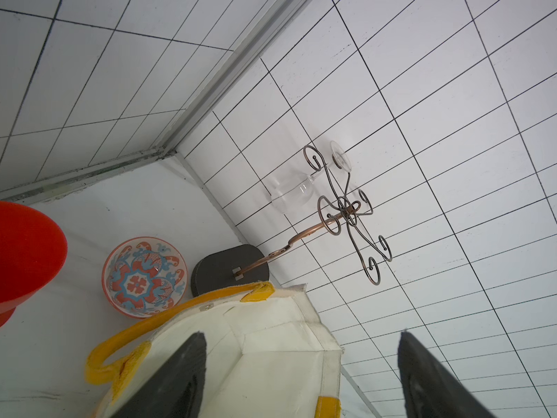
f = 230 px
<question>Please verify whether the lens is less than 0.2 meters from the surface at x=438, y=29. (Y/N)</question>
<answer>N</answer>
<question>Which of these two is further from the camera: the surface at x=194, y=201, the surface at x=525, y=28?</question>
<answer>The surface at x=194, y=201.</answer>
<question>Tell me the distance between the camera and the surface at x=73, y=177. A rough figure will do.</question>
<answer>Estimated at 0.45 meters.</answer>
<question>Estimate depth: the surface at x=439, y=51. A rough figure will do.</question>
<answer>It's about 0.37 meters away.</answer>
<question>How far from the camera would you say the surface at x=72, y=15 is? A rough figure will do.</question>
<answer>Estimated at 0.23 meters.</answer>
<question>What's the z-distance of the surface at x=480, y=151 from the camera? A rough figure will do.</question>
<answer>Roughly 0.40 meters.</answer>
<question>Please give distance of the surface at x=72, y=15 from the surface at x=194, y=201. A rough figure will do.</question>
<answer>Looks like 0.38 meters.</answer>
